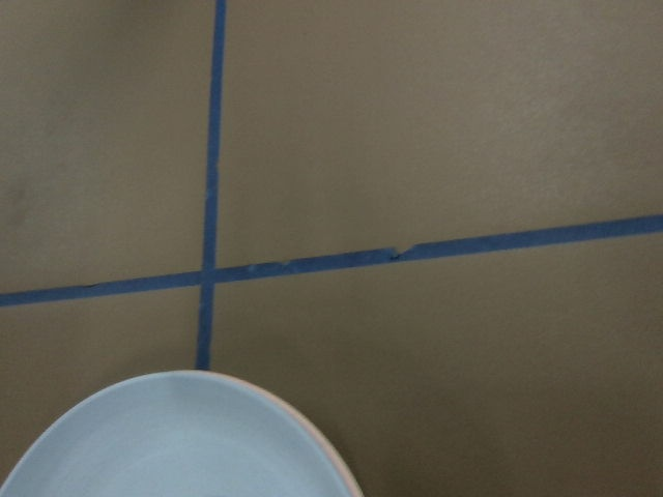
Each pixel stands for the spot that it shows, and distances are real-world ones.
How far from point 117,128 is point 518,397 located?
0.348m

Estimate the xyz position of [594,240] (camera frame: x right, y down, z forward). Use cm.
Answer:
(15.1, -0.4, 27.7)

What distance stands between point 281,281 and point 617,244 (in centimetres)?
20.3

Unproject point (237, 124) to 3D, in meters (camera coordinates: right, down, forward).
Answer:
(-0.071, -0.092, 0.360)

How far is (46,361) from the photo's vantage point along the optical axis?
0.331 meters

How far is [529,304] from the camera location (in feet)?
0.903

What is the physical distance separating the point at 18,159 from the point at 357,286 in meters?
0.303

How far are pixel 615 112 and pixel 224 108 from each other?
0.887 feet

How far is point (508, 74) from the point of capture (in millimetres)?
326

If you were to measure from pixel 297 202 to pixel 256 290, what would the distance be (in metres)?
0.067

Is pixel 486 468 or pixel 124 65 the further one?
pixel 124 65

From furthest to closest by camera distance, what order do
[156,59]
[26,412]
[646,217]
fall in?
[156,59] > [26,412] > [646,217]

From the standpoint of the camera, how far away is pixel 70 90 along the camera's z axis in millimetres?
404

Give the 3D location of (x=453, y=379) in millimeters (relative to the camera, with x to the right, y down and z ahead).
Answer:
(69, 76, 275)

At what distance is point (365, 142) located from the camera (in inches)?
13.30

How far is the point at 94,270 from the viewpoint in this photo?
347 millimetres

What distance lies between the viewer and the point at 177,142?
0.369 m

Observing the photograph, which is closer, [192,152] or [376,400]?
[376,400]

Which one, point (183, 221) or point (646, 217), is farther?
point (183, 221)

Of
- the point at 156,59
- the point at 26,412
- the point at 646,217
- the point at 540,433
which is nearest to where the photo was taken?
the point at 540,433

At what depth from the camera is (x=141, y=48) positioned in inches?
15.88

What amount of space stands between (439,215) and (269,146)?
0.133 m

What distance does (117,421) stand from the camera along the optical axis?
0.275 meters
